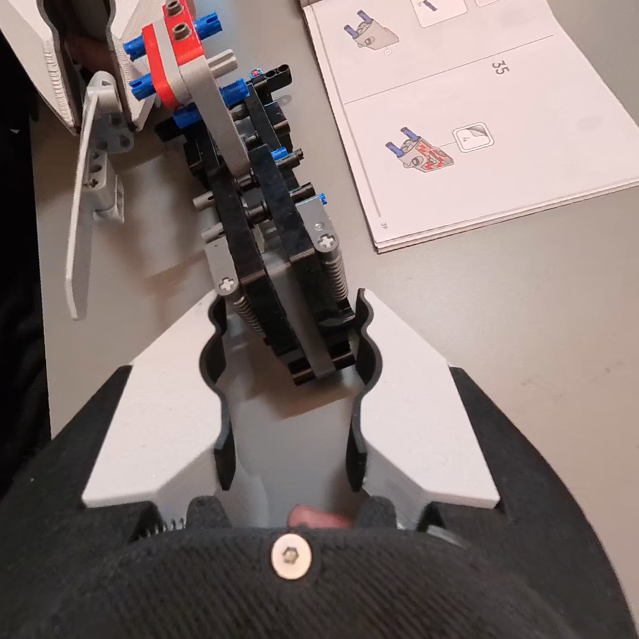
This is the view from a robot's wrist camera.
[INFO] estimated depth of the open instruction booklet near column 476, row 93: 18.9 cm
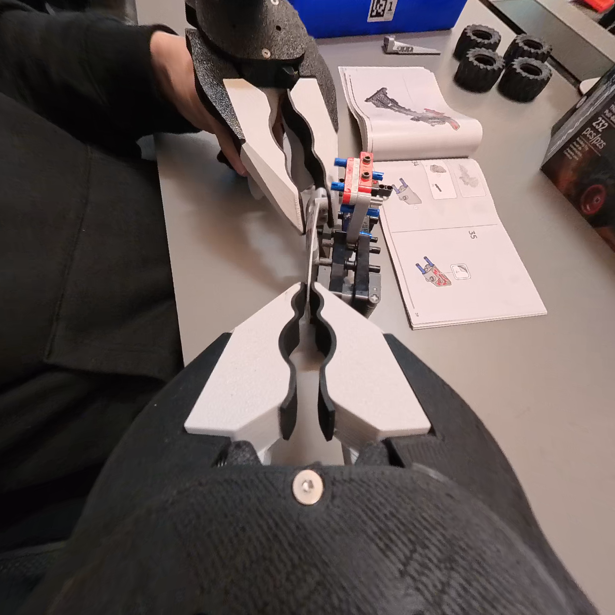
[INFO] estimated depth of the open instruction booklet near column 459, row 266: 24.4 cm
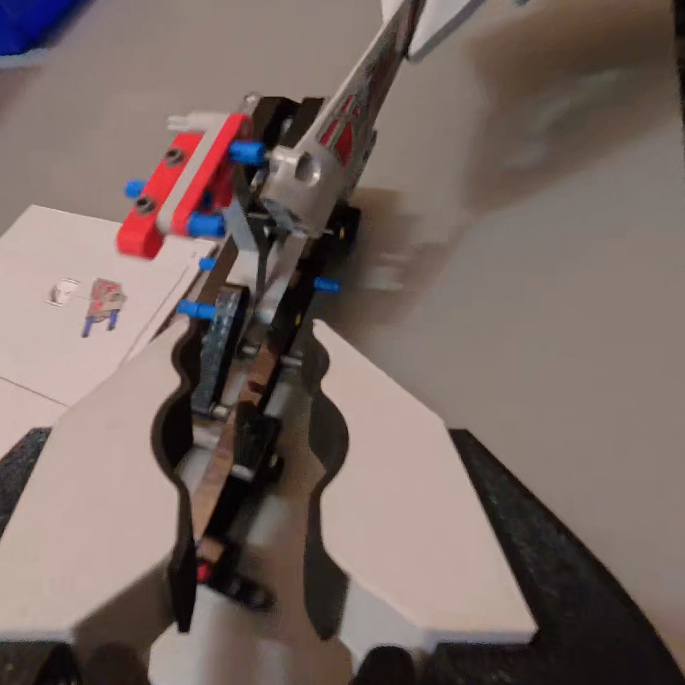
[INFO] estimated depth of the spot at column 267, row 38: 35.1 cm
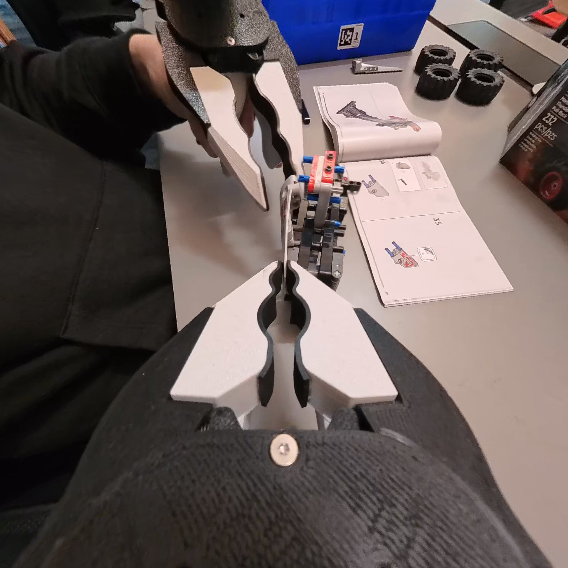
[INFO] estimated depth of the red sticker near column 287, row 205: 15.6 cm
